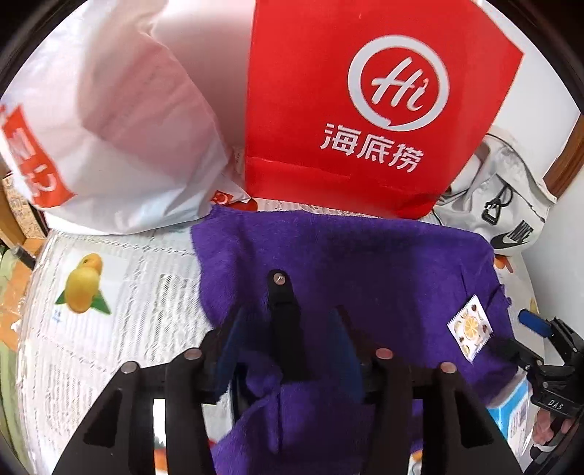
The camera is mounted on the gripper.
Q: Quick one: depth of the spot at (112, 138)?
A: 8.4 centimetres
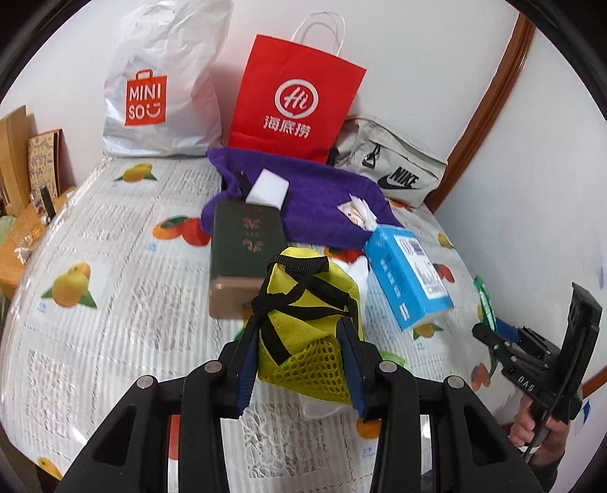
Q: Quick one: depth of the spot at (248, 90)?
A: 34.8 centimetres
